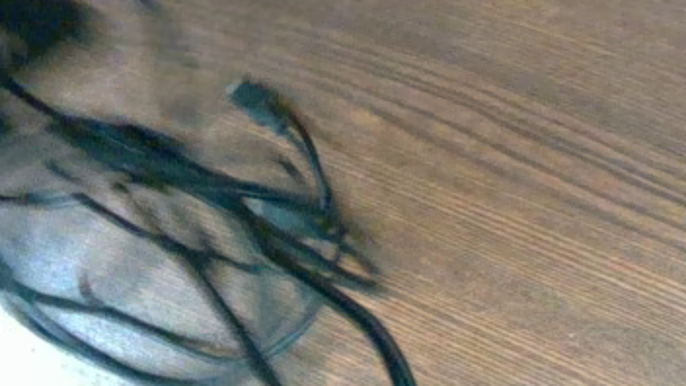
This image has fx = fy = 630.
**Report the depth value at the dark plug at (256,96).**
12.7 inches

**Is the point at (431,307) more distant from the camera than 6.1 inches?**
yes

**Estimate the camera's range to the point at (188,90).**
13.1 inches

